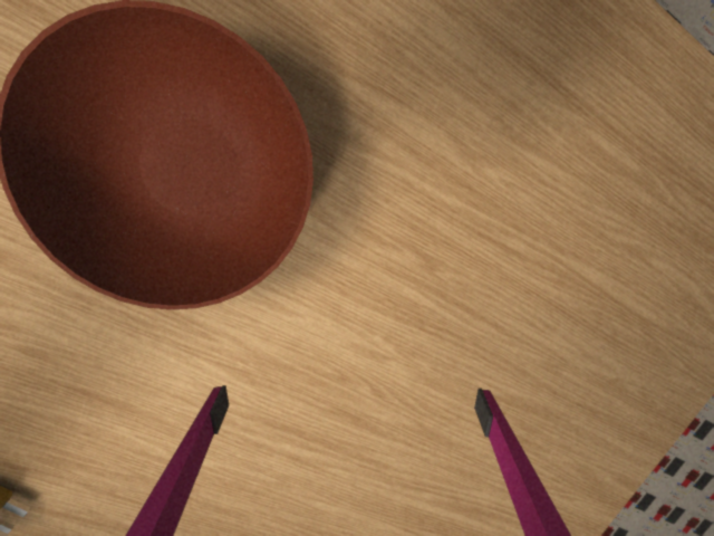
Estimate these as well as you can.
**what's the real distance the surface at 71,20 to the bowl at 154,154
I need it in mm. A rough figure will do. Digits only.**
86

**distance from the surface at 694,200 to the surface at 245,107? I need it in mm. A rough figure will do. Digits only.**
391

**distance the surface at 412,496 and the surface at 515,376
I need it in mm. A rough figure will do. Digits only.**
160

**Determine whether the surface at 71,20 is positioned farther from the camera than the bowl at 154,154. (yes/no)**
no

**Which of the two, the surface at 694,200 or the surface at 245,107, is further from the camera?**
surface at 694,200

**I need to know if the surface at 416,265 is closer than 510 mm to the camera. (yes/no)**
yes

